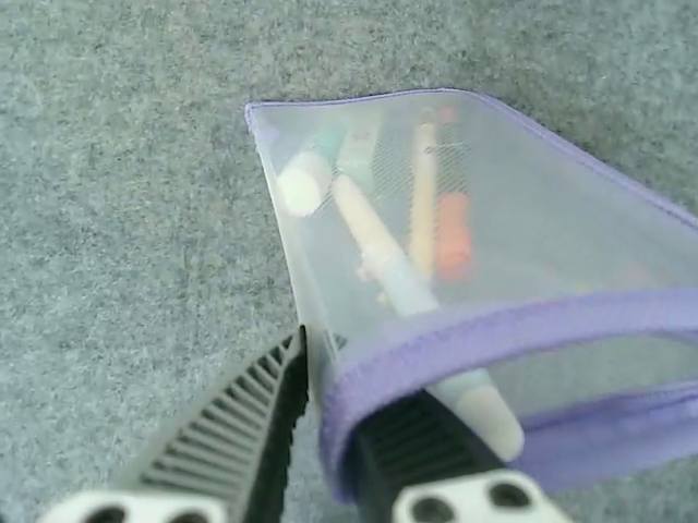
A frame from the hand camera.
- closer to viewer point (452, 481) vs point (47, 53): point (452, 481)
- less depth (point (612, 105) vs point (237, 502)): point (237, 502)
- deeper object, point (386, 402) vs point (230, 335): point (230, 335)
- line length point (47, 53) to point (120, 59): 4 cm
- measured depth of point (120, 59): 27 cm
